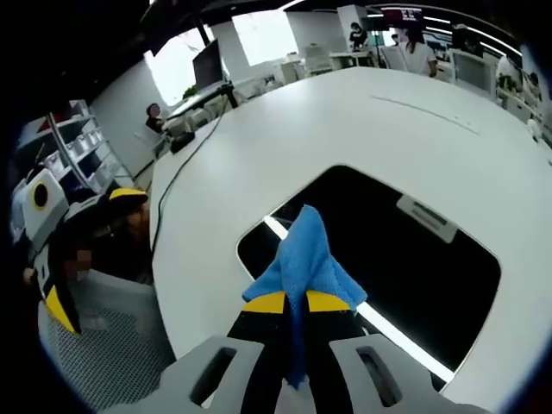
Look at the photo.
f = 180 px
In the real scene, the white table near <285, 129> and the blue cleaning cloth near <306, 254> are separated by 28.4 cm, point to point.
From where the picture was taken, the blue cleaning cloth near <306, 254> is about 12.0 cm away.
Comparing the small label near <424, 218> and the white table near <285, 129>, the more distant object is the white table.
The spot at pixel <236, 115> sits 53.1 cm from the camera.
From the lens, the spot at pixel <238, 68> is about 335.7 cm away.
